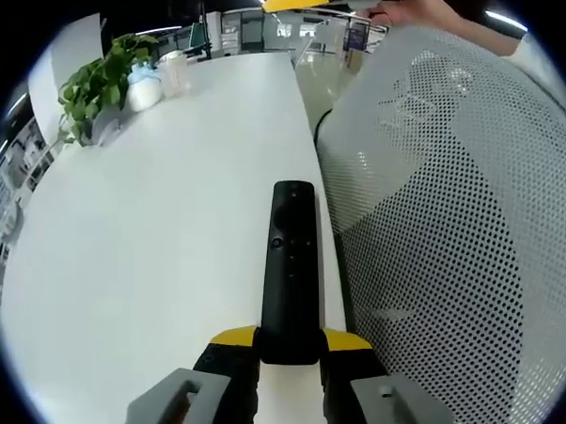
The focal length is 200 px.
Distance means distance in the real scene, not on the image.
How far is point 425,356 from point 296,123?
1.054 feet

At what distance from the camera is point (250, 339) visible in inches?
3.21

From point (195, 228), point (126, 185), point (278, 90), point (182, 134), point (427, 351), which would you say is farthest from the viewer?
point (278, 90)

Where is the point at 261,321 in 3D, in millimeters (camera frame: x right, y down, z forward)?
(-14, 66, 108)

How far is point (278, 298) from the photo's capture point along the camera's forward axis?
0.112m

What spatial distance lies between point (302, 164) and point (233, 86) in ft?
1.279

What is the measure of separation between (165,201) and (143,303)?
4.42 inches

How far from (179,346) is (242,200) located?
0.144m

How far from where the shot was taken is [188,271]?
148 mm

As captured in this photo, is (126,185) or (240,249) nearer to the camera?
(240,249)

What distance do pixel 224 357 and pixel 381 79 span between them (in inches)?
9.75

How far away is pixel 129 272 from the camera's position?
0.471ft

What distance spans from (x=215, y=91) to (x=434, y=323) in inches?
22.63

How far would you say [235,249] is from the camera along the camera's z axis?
161 mm

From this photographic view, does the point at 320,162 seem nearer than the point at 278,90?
Yes

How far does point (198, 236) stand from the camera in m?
0.168

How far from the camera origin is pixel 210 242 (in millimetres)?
165

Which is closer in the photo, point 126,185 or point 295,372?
point 295,372

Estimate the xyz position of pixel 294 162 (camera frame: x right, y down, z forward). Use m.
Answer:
(0.013, -0.058, 0.228)

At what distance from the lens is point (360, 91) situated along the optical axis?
178 mm

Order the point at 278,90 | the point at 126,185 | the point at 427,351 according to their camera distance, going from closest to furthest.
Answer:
1. the point at 427,351
2. the point at 126,185
3. the point at 278,90

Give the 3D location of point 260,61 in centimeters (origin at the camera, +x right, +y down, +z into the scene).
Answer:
(-10.7, -68.6, 70.7)

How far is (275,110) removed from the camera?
32.2 centimetres
